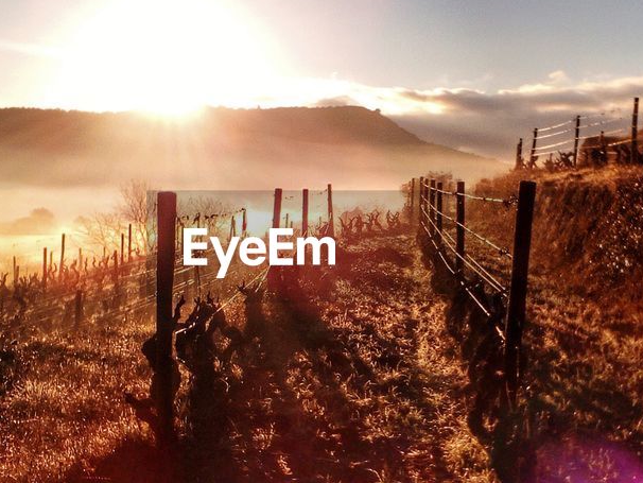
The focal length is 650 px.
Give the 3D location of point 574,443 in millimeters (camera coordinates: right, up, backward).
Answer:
(2570, -2046, -6427)

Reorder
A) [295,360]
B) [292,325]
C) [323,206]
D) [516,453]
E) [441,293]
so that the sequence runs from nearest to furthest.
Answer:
[516,453]
[295,360]
[292,325]
[441,293]
[323,206]

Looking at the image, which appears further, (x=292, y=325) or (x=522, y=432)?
(x=292, y=325)

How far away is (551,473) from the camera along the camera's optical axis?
19.4 feet

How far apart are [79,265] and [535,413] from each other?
97.2ft

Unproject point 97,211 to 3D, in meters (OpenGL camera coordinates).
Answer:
(-17.79, 2.32, -52.52)

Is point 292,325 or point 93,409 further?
point 292,325

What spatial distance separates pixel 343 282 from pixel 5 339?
848 centimetres

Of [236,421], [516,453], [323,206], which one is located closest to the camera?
[516,453]

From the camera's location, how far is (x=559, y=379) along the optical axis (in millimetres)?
8488

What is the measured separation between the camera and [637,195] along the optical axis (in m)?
12.9

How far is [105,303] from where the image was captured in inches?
800

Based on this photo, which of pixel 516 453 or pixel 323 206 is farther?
pixel 323 206

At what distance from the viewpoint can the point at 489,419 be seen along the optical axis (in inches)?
295

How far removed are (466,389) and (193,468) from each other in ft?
12.9

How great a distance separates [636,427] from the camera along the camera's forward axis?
666 centimetres

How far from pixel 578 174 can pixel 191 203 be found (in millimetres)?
28953

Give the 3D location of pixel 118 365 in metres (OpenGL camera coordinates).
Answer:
(-3.20, -1.98, -10.42)

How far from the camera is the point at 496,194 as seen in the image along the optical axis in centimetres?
2825

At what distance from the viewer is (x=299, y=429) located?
7.70 m

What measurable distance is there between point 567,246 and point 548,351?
690 cm

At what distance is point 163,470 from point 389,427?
2.65 metres

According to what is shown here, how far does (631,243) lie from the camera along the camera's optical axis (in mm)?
12275
